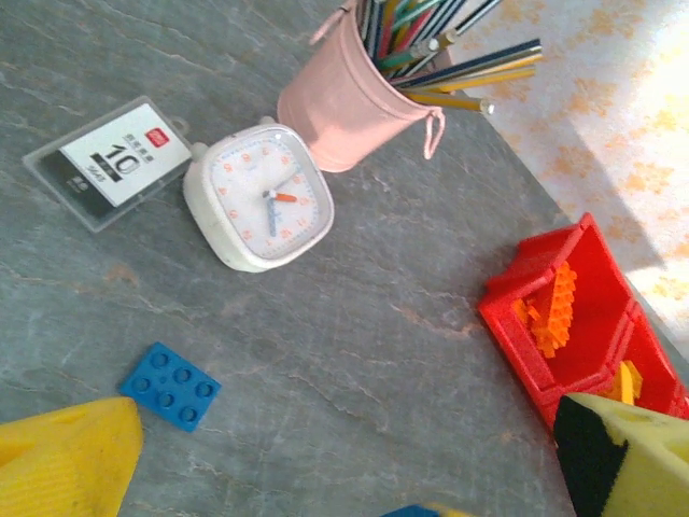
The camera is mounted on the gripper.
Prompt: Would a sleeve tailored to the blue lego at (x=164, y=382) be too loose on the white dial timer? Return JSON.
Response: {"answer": "no"}

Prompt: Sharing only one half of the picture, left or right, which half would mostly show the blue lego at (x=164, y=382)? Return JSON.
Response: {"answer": "left"}

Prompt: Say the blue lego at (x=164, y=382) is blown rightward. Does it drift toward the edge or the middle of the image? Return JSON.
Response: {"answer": "the middle"}

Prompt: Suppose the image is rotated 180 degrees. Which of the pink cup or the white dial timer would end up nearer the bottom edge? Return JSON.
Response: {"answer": "the pink cup"}

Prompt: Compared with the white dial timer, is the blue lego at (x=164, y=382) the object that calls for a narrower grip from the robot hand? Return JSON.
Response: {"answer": "yes"}

